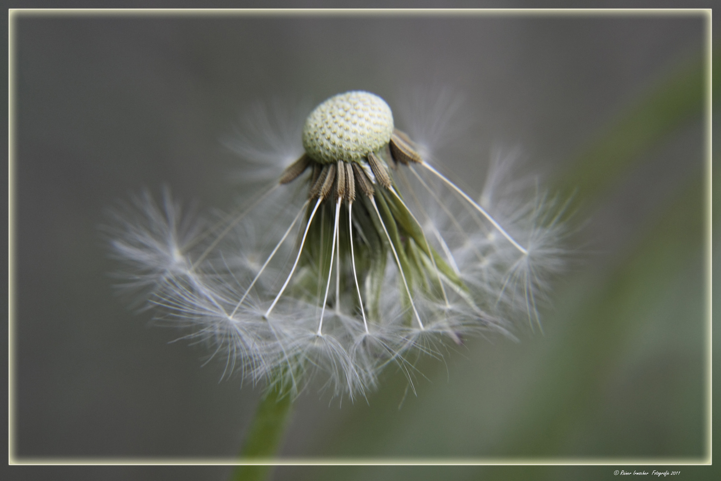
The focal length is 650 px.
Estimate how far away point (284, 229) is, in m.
0.07
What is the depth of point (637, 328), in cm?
8.6
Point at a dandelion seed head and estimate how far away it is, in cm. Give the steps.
Pixel: (349, 257)
Edges: (129, 282), (561, 231)
Size in the image = sqrt((561 - 129)^2 + (282 - 231)^2) = 435 px
Real size ≈ 4.0 cm
Depth = focal length * real size / size in the image = 650 * 4.0 / 435 = 6.0 cm
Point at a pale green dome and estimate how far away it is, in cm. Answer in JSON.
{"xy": [347, 128], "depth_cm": 5.3}
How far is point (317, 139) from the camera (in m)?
0.05
